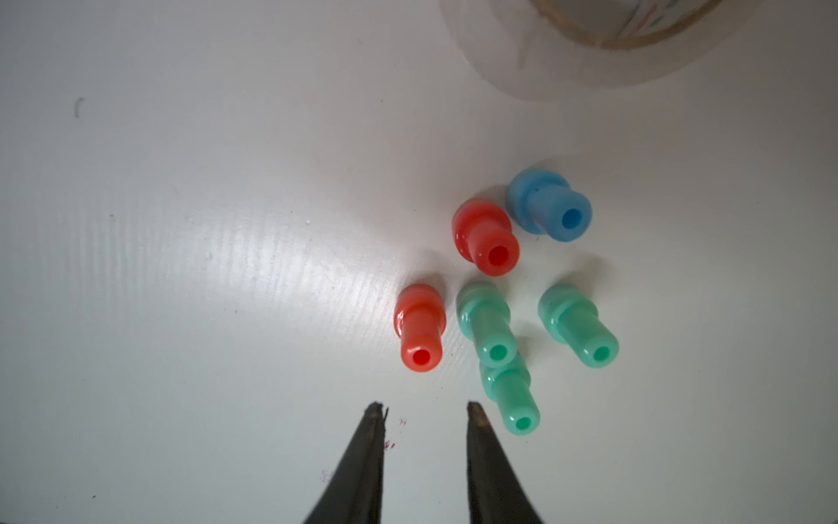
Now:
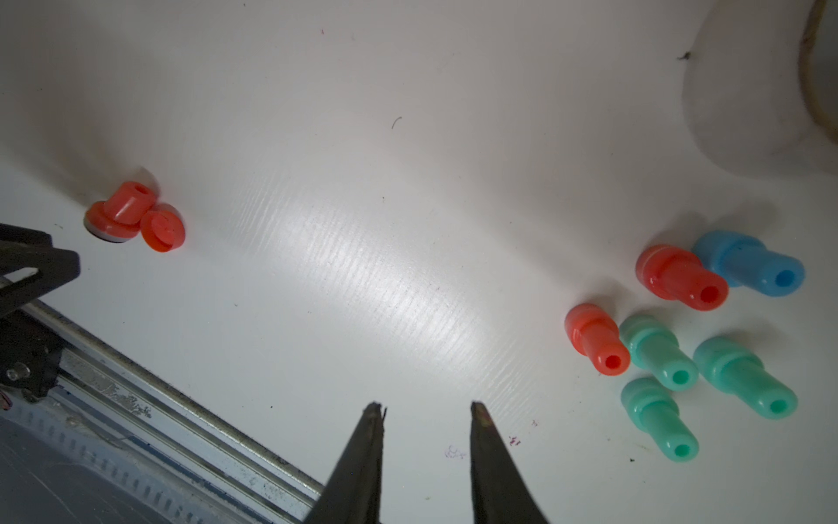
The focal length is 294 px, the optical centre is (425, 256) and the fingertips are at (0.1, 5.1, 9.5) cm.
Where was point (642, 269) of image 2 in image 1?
[453, 233]
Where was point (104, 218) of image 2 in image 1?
out of view
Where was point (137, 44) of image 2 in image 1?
out of view
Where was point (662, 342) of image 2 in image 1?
[486, 313]
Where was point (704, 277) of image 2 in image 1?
[491, 237]
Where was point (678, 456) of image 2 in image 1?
[520, 430]
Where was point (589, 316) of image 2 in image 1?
[411, 301]
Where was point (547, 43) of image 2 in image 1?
out of view
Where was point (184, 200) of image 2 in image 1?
out of view
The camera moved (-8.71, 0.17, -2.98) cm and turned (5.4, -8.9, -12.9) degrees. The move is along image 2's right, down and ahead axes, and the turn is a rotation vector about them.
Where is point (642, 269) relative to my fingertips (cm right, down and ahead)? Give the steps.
In image 1: (453, 233)
Lens distortion: small
Without the rotation = (453, 233) rotated by (-5.4, 8.9, 12.9) degrees = (501, 273)
Parallax in x = 501 - 642 = -141 px
Pixels from centre = 501 - 425 = 76 px
Depth = (focal length * move right - pixels from centre * move ahead) / parallax = (294 * (-8.71) - 76 * (-2.98)) / (-141) = (-2560.74 - (-226.48)) / (-141) = -2334.26 / (-141) = 16.6 cm
Right of the camera = (x - centre x) * depth / focal length = (642 - 425) * 16.6 / 294 = 12.3 cm
Down from the camera = (y - centre y) * depth / focal length = (269 - 256) * 16.6 / 294 = 0.7 cm
From the fingertips = (right, down, depth) - fingertips = (12.3, 0.7, 16.6) - (0.1, 5.1, 9.5) = (12.2, -4.4, 7.1) cm
Would the fingertips close on that exact spot? no
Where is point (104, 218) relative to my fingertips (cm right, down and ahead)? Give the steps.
In image 1: out of view, so can't triangulate
Depth by eye ~ 18.4 cm
Right of the camera ~ -20.2 cm
Down from the camera ~ -2.2 cm
From the fingertips = (right, down, depth) - fingertips = (-20.2, -2.2, 18.4) - (0.1, 5.1, 9.5) = (-20.3, -7.3, 8.9) cm
Would the fingertips close on that exact spot? no
